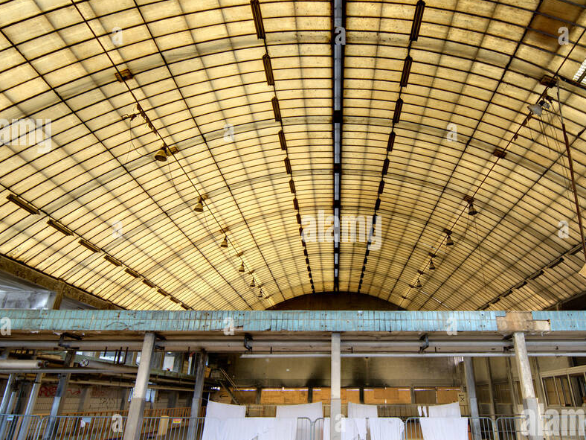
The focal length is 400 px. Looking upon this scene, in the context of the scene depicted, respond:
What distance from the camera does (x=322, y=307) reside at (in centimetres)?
5242

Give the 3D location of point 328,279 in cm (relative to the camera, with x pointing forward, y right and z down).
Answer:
(5092, 480, 791)

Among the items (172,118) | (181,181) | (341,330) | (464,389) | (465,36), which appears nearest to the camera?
(341,330)

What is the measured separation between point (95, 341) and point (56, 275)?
16238 mm

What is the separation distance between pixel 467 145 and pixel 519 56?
279 inches

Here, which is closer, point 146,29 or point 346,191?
point 146,29

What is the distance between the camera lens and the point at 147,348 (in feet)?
51.3

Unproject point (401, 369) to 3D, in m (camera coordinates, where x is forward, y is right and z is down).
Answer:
(47.02, 13.71, 18.90)

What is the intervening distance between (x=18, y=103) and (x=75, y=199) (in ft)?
25.0

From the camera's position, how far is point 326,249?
142ft

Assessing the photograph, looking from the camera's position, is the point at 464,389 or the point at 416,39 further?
the point at 464,389

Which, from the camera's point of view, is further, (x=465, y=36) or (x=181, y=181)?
(x=181, y=181)

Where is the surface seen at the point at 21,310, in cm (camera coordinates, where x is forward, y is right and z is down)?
(1650, -1033, 364)

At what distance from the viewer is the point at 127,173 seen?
27.7 m

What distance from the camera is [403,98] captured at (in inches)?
953

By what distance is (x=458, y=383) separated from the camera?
1749 inches

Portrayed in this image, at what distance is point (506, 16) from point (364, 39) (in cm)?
661

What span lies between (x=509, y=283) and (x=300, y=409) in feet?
76.2

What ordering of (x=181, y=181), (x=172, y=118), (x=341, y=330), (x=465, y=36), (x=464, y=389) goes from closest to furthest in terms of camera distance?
(x=341, y=330) < (x=465, y=36) < (x=172, y=118) < (x=181, y=181) < (x=464, y=389)

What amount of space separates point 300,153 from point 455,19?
14.1m

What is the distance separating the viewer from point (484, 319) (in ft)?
45.1

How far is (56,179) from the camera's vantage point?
25.6 m

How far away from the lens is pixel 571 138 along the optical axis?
20893mm
